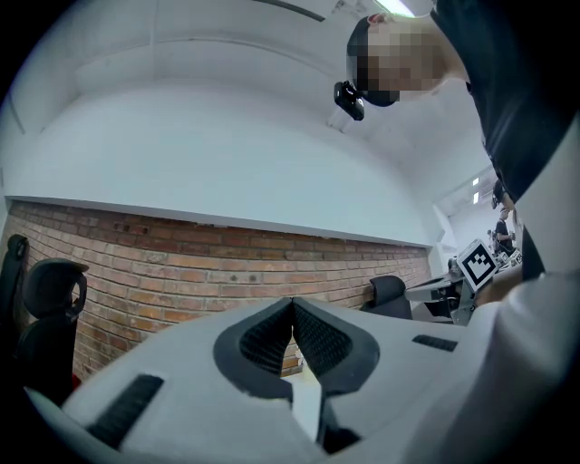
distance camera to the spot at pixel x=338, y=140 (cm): 123.2
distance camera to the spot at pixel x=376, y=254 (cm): 102.3
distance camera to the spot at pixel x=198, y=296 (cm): 47.8
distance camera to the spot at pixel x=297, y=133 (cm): 95.8
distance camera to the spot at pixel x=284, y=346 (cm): 9.3
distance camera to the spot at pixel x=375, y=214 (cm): 97.2
